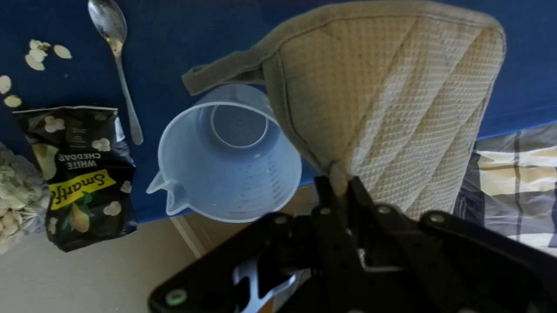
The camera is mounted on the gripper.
The longest measurement of the snack bag is around 0.165 m.
